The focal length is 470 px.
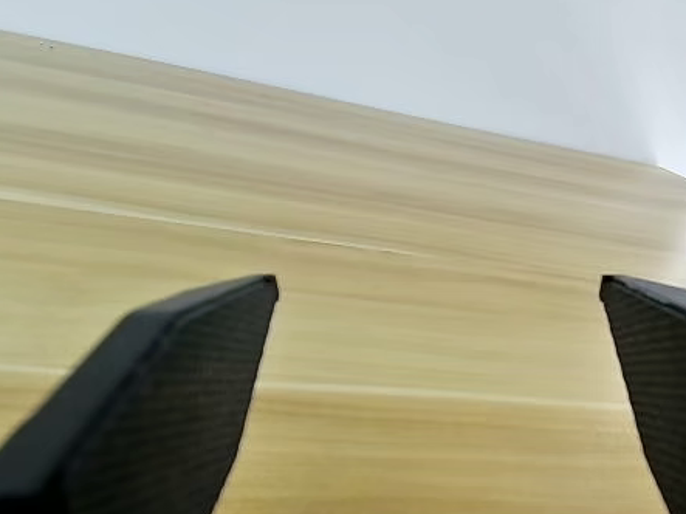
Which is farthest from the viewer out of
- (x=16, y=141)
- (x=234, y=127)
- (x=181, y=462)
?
(x=234, y=127)

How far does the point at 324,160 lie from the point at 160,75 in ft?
0.897

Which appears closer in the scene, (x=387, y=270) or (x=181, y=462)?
(x=181, y=462)

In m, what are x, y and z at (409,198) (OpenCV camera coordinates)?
(0.054, -0.047, 0.375)

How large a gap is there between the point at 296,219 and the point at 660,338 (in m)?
0.250

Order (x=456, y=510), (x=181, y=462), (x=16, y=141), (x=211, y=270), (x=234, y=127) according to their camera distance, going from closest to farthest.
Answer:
1. (x=181, y=462)
2. (x=456, y=510)
3. (x=211, y=270)
4. (x=16, y=141)
5. (x=234, y=127)

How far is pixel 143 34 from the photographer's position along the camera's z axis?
0.590 m

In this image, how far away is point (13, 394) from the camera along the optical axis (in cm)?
16.1

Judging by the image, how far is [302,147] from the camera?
452 millimetres

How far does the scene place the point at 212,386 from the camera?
0.257ft

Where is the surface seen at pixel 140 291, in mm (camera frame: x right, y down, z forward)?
(-87, 15, 216)

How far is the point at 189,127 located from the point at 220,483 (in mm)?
399

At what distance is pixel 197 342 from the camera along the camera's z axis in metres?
0.073

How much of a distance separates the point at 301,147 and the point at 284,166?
0.070m

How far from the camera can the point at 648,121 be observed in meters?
0.663

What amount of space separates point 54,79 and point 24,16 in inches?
6.67

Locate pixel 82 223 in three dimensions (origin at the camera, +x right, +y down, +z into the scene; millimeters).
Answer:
(-131, -17, 256)

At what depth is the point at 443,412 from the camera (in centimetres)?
17.4

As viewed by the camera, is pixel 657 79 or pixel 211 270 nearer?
pixel 211 270

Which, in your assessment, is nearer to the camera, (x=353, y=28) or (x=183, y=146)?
(x=183, y=146)

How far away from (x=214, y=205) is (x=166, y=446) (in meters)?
0.249

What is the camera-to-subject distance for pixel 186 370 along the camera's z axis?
0.232 ft

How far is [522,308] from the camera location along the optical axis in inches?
10.00
